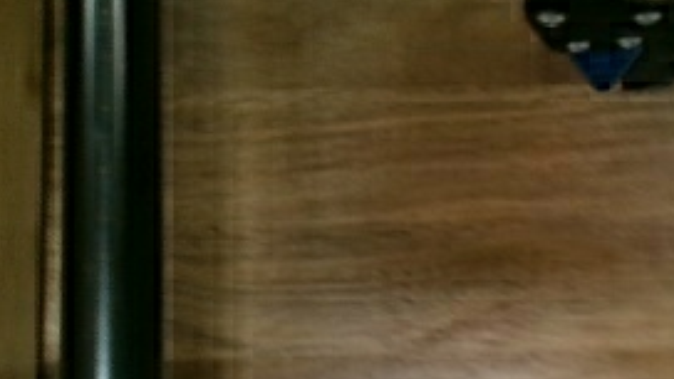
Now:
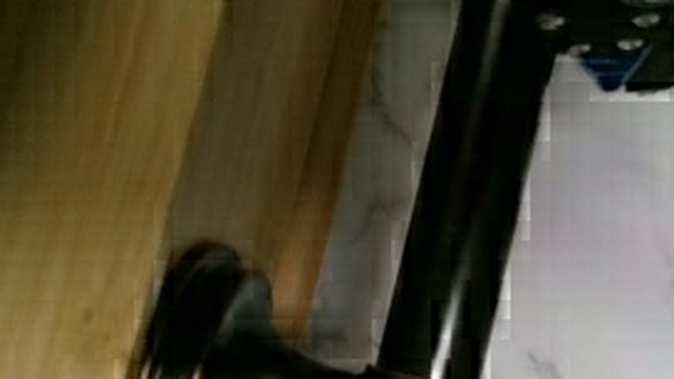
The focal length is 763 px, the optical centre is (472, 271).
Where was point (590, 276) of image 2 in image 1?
out of view
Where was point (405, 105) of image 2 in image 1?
out of view
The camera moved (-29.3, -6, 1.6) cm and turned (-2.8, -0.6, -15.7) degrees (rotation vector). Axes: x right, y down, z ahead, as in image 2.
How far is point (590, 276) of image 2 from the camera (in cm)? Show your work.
In image 1: out of view, so can't triangulate
Estimated depth ≈ 24.0 cm
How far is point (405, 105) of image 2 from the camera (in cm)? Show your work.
In image 1: out of view, so can't triangulate
Estimated depth ≈ 24.3 cm
